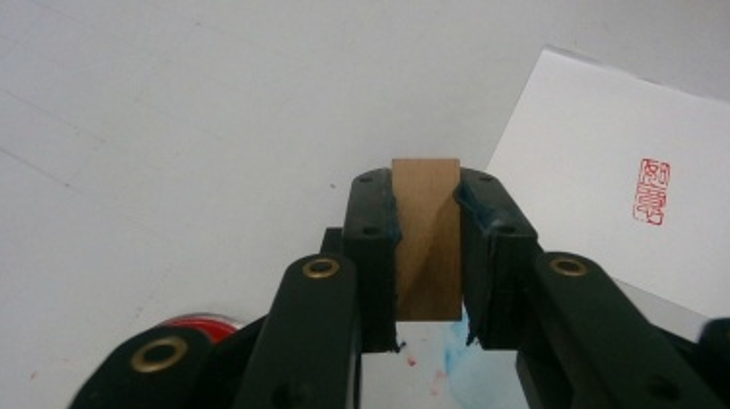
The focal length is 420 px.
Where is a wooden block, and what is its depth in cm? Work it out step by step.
Position in the image: (424, 179)
Opposite edges: (425, 159), (428, 318)
Span in the image = √((428 − 425)² + (318 − 159)²) = 159 px
Physical span ≈ 3.9 cm
Depth = focal length × physical span ÷ span in the image = 420 × 3.9 ÷ 159 = 10.3 cm
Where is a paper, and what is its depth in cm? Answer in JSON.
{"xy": [653, 177], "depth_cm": 19.6}
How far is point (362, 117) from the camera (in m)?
0.222
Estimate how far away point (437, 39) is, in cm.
23.3
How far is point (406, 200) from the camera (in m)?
0.104
